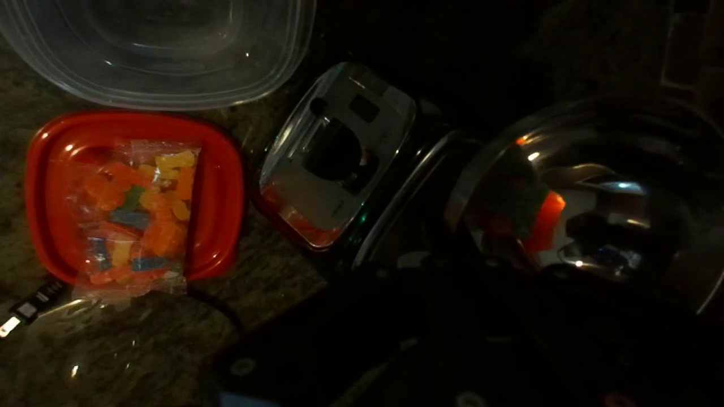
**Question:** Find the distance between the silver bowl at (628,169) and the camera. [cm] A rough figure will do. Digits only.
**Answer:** 17

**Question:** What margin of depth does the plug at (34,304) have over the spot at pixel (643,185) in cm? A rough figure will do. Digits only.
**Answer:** 16

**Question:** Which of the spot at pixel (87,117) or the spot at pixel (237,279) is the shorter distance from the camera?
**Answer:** spot at pixel (87,117)

